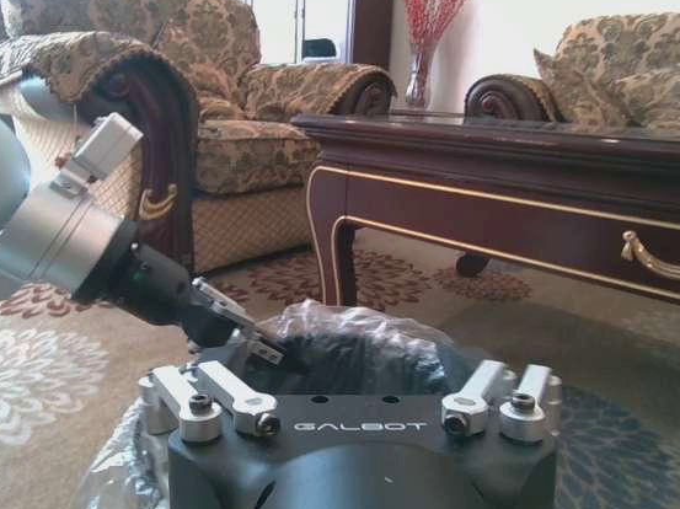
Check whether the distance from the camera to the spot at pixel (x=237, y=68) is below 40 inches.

No.

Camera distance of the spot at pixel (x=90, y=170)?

That's 319 millimetres.

